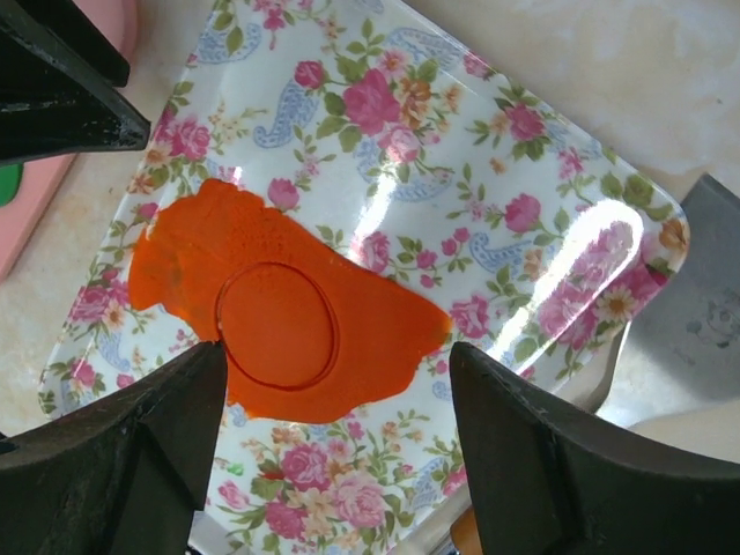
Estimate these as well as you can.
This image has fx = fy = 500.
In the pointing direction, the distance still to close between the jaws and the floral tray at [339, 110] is 4.7 in.
